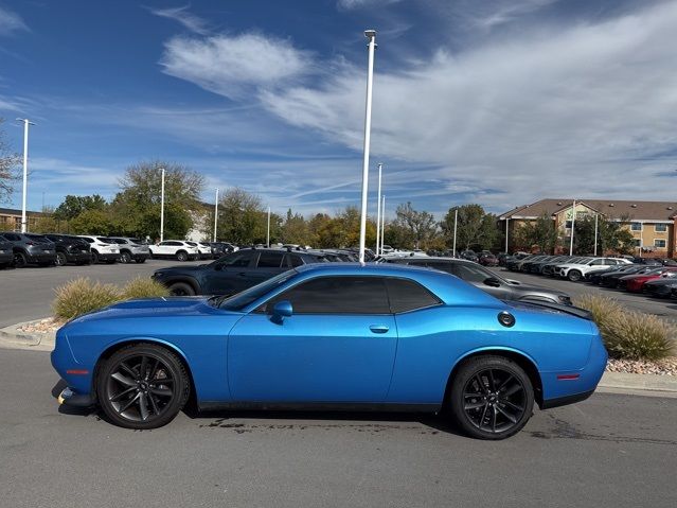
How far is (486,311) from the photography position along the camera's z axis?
4.82 m

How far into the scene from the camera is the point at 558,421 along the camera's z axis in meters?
5.36

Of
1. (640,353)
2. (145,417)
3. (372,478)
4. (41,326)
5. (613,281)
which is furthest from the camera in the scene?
(613,281)

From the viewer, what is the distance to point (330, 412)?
5.17m

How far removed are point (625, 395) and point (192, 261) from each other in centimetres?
3844

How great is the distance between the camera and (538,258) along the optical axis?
48.0m

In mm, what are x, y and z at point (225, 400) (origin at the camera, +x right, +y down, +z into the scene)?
(-978, 1262, 4607)

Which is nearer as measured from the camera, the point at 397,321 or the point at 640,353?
the point at 397,321

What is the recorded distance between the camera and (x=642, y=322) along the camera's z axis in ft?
25.6

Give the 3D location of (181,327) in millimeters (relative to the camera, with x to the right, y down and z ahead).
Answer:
(-1355, 632, 4615)

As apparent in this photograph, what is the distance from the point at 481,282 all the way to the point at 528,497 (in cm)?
735

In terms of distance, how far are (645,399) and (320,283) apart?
4293 millimetres

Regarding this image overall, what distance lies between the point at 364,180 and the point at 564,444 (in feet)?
43.7

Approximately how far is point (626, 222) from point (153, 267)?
64.3 meters

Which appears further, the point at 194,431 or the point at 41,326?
the point at 41,326

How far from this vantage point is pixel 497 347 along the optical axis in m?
4.65

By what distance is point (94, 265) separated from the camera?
30.8 m

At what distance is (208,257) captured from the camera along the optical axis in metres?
46.5

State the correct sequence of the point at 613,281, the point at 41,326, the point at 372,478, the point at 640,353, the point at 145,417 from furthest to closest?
the point at 613,281 → the point at 41,326 → the point at 640,353 → the point at 145,417 → the point at 372,478

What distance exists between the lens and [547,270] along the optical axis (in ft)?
133

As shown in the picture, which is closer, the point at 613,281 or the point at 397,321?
the point at 397,321

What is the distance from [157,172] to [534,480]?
59613mm

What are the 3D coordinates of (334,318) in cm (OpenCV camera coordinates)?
(-4, 56, 466)
